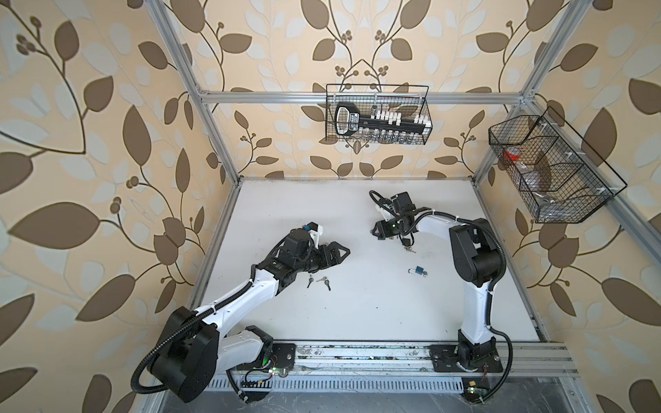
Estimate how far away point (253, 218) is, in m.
1.09
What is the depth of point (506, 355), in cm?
70.4
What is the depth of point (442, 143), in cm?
111.0
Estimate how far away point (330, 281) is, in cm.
91.2
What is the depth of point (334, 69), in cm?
87.8
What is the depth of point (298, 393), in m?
0.70
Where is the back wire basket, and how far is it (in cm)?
(375, 114), 83.5 cm
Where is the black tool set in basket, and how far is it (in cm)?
(348, 120), 85.9 cm
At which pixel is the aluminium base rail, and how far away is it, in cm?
(321, 366), 74.3 cm
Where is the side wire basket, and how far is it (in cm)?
(560, 180), 74.3 cm
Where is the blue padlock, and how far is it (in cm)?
(417, 271), 92.7 cm
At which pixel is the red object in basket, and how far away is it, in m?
(512, 153), 0.898 m
